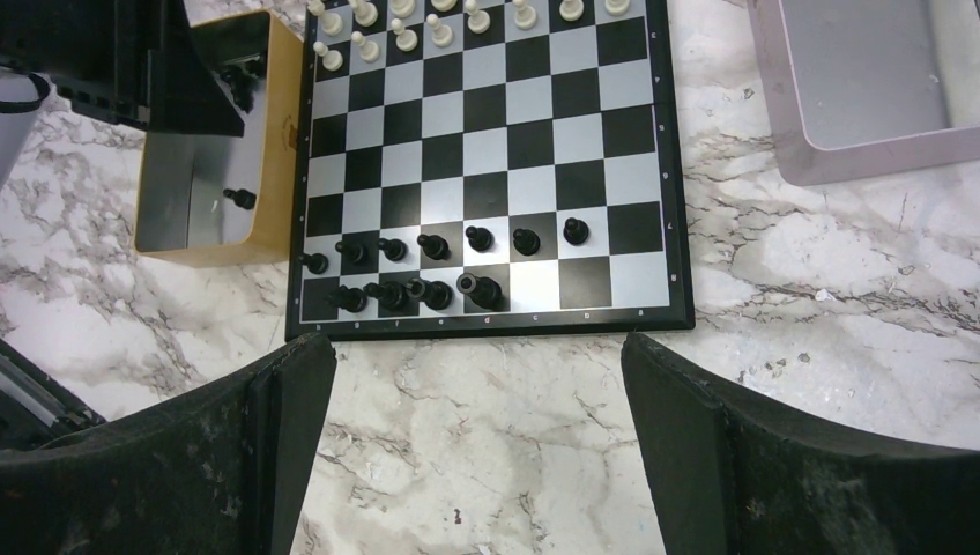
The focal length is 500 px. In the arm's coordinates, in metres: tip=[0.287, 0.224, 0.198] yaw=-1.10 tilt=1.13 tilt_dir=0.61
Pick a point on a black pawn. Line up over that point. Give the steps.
Black pawn: at (577, 228)
Spot straight below the gripper: (568, 374)
Error right in the picture ≈ 0.014 m
Error up in the picture ≈ 0.086 m
Picture right, in the arm's axes = (cos(yaw), sin(yaw)) = (cos(-1.10), sin(-1.10)) = (0.454, -0.891)
Picture up, in the arm's axes = (-sin(yaw), cos(yaw)) = (0.891, 0.454)
Move = error right · picture right + error up · picture up = 0.014 · (0.454, -0.891) + 0.086 · (0.891, 0.454) = (0.083, 0.027) m
New position = tip + move = (0.287, 0.224) + (0.083, 0.027) = (0.370, 0.251) m
Distance to move = √(0.083² + 0.027²) = 0.087 m
Lined up before the move (within 0.02 m)? 0.087 ≥ 0.02, so no
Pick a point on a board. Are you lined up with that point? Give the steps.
Board: at (502, 132)
Spot straight below the gripper: (568, 374)
Error right in the picture ≈ -0.035 m
Error up in the picture ≈ 0.161 m
Picture right, in the arm's axes = (cos(yaw), sin(yaw)) = (cos(-1.10), sin(-1.10)) = (0.454, -0.891)
Picture up, in the arm's axes = (-sin(yaw), cos(yaw)) = (0.891, 0.454)
Move = error right · picture right + error up · picture up = -0.035 · (0.454, -0.891) + 0.161 · (0.891, 0.454) = (0.128, 0.104) m
New position = tip + move = (0.287, 0.224) + (0.128, 0.104) = (0.415, 0.328) m
Distance to move = √(0.128² + 0.104²) = 0.165 m
Lined up (within 0.02 m)? 0.165 ≥ 0.02, so no
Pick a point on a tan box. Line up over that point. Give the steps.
Tan box: at (199, 231)
Spot straight below the gripper: (568, 374)
Error right in the picture ≈ -0.308 m
Error up in the picture ≈ 0.125 m
Picture right, in the arm's axes = (cos(yaw), sin(yaw)) = (cos(-1.10), sin(-1.10)) = (0.454, -0.891)
Picture up, in the arm's axes = (-sin(yaw), cos(yaw)) = (0.891, 0.454)
Move = error right · picture right + error up · picture up = -0.308 · (0.454, -0.891) + 0.125 · (0.891, 0.454) = (-0.028, 0.331) m
New position = tip + move = (0.287, 0.224) + (-0.028, 0.331) = (0.259, 0.555) m
Distance to move = √((-0.028)² + 0.331²) = 0.332 m
Lined up before the move (within 0.02 m)? 0.332 ≥ 0.02, so no
